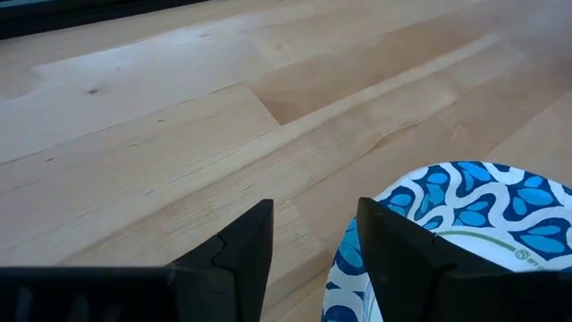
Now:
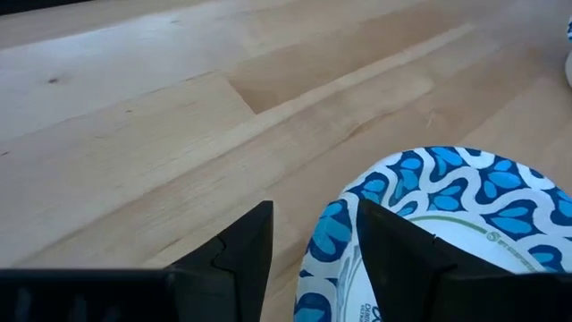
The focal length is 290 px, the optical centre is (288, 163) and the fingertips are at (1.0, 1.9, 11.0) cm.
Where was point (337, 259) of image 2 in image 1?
[363, 273]
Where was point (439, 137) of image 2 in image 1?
[464, 151]
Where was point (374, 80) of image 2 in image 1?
[398, 93]
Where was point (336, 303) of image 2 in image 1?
[362, 316]
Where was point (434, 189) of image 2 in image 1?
[461, 204]
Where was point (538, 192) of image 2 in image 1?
[570, 210]
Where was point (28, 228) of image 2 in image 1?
[64, 232]
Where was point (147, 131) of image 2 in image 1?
[177, 140]
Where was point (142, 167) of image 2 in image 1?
[172, 175]
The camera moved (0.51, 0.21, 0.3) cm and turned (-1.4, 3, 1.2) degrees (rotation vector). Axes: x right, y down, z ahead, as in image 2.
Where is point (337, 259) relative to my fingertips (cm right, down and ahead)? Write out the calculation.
Match in image 1: (363, 273)
Lens distortion: small
Without the rotation = (363, 273) rotated by (1.4, -3, -1.2) degrees = (349, 262)
Parallax in x = 349 - 337 = 12 px
Pixels from centre = 349 - 288 = 61 px
Depth = (focal length · move right - pixels from centre · move ahead) / parallax = (290 · 0.51 - 61 · 0.3) / 12 = (147.9 - 18.3) / 12 = 129.6 / 12 = 10.8 cm
Right of the camera = (x - centre x) · depth / focal length = (337 - 288) · 10.8 / 290 = 1.8 cm
Down from the camera = (y - centre y) · depth / focal length = (259 - 163) · 10.8 / 290 = 3.6 cm
From the fingertips = (right, down, depth) - fingertips = (1.8, 3.6, 10.8) - (1.0, 1.9, 11.0) = (0.8, 1.7, -0.2) cm
Between the fingers? maybe
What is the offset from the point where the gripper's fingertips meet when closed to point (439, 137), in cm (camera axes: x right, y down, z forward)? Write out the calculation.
Match in image 1: (464, 151)
Lens distortion: small
Without the rotation = (464, 151) rotated by (1.4, -3, -1.2) degrees = (444, 141)
Parallax in x = 444 - 439 = 5 px, too small to triangulate
Depth by eye ≈ 21.1 cm
Right of the camera = (x - centre x) · depth / focal length = (439 - 288) · 21.1 / 290 = 11.0 cm
Down from the camera = (y - centre y) · depth / focal length = (137 - 163) · 21.1 / 290 = -1.9 cm
From the fingertips = (right, down, depth) - fingertips = (11.0, -1.9, 21.1) - (1.0, 1.9, 11.0) = (10.0, -3.8, 10.1) cm
Between the fingers? no
